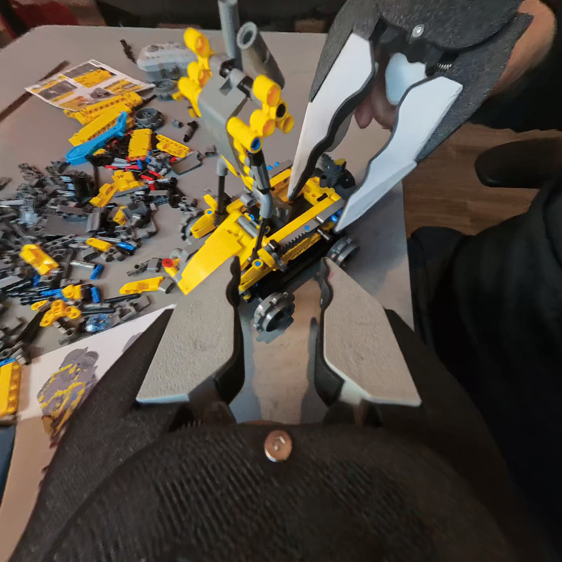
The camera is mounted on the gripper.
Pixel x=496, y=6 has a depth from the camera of 4 in.
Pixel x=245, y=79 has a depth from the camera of 4 in.
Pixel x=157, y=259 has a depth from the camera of 9 in.
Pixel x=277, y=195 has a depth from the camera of 8 in.
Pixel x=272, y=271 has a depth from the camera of 8 in.
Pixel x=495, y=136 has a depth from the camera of 53 in.
